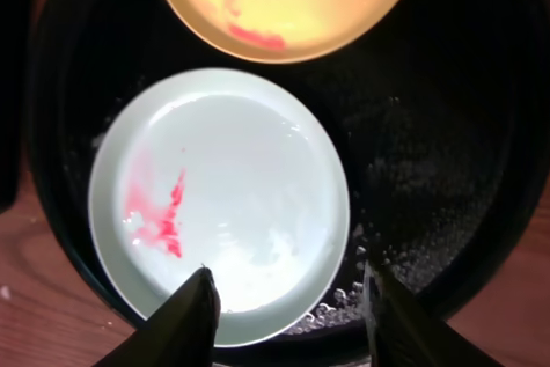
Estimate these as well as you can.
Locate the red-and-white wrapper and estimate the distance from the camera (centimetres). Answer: No red-and-white wrapper in this image.
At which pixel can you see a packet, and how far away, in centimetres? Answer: Packet not found.
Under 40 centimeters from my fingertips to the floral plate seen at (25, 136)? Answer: Not in view.
